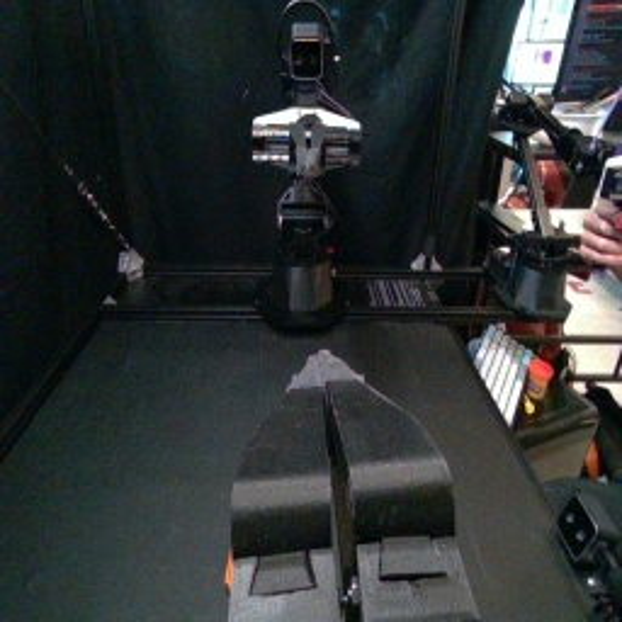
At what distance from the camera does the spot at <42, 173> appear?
0.631 meters

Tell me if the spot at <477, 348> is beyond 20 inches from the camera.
Yep

